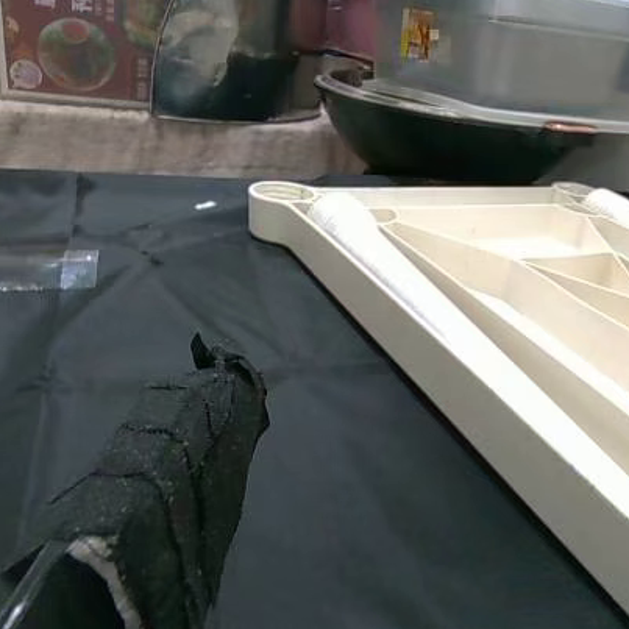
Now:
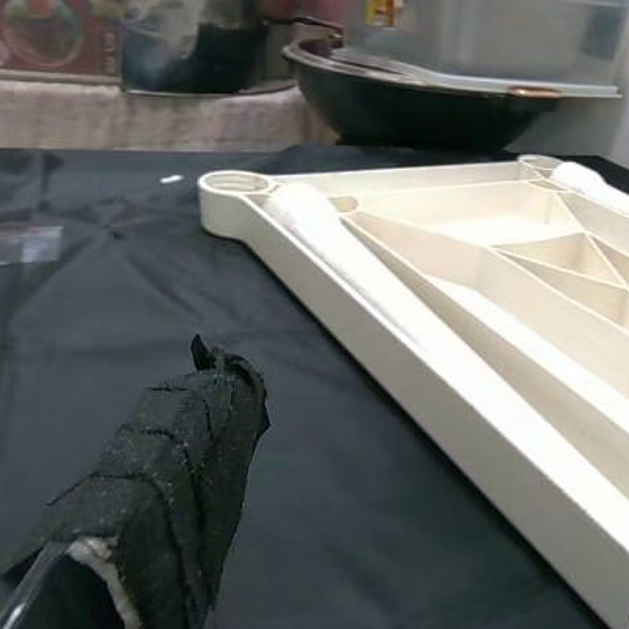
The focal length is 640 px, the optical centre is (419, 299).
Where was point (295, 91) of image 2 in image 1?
[323, 120]
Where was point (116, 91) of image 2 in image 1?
[146, 116]
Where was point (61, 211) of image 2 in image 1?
[97, 235]
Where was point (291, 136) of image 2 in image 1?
[316, 165]
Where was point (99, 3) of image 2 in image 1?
[133, 30]
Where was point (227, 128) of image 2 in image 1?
[253, 156]
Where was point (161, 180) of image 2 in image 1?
[195, 206]
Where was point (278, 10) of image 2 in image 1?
[308, 41]
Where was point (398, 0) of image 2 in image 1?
[434, 33]
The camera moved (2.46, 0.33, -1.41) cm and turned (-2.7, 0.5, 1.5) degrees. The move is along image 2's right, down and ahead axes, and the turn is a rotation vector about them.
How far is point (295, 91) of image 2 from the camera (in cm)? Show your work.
Same point in image 1: (323, 120)
Lens distortion: small
Corrected for the turn = (323, 120) rotated by (2.7, -0.5, -1.5) degrees = (311, 89)
Parallax in x = 311 - 295 = 16 px
Pixels from centre = 311 - 419 = -108 px
Depth = (focal length * move right - pixels from centre * move ahead) / parallax = (640 * 2.46 - (-108) * (-1.41)) / 16 = (1574.4 - 152.28) / 16 = 1422.12 / 16 = 88.9 cm
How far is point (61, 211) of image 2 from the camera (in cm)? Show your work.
Same point in image 1: (97, 235)
Lens distortion: small
Corrected for the turn = (97, 235) rotated by (2.7, -0.5, -1.5) degrees = (86, 213)
Parallax in x = 86 - 61 = 25 px
Pixels from centre = 86 - 419 = -333 px
Depth = (focal length * move right - pixels from centre * move ahead) / parallax = (640 * 2.46 - (-333) * (-1.41)) / 25 = (1574.4 - 469.53) / 25 = 1104.87 / 25 = 44.2 cm
